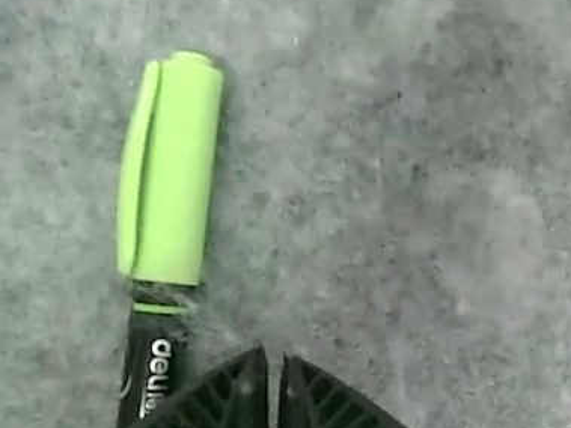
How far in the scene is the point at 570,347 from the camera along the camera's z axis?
143 mm

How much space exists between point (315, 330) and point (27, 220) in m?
0.056

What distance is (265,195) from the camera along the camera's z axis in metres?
0.132

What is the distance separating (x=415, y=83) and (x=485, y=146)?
2.0 cm

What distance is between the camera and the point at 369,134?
0.449 feet

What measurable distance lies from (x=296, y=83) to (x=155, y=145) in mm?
31

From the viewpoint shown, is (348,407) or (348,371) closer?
(348,407)

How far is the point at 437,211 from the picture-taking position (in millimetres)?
139

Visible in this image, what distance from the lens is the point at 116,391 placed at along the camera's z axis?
12.5cm

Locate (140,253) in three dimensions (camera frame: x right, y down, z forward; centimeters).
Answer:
(-2.5, 0.7, 11.8)

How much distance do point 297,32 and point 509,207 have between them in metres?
0.057

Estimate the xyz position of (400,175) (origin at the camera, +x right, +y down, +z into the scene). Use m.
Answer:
(0.023, -0.008, 0.137)

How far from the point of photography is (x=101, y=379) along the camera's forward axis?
0.125 meters

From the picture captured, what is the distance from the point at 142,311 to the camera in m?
0.121

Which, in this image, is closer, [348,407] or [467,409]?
[348,407]

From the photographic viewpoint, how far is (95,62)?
5.04 inches

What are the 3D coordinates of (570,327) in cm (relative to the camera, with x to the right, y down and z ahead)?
(6.2, 2.5, 14.3)

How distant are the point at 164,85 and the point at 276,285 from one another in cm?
4.2

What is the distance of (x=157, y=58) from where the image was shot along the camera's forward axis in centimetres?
13.0
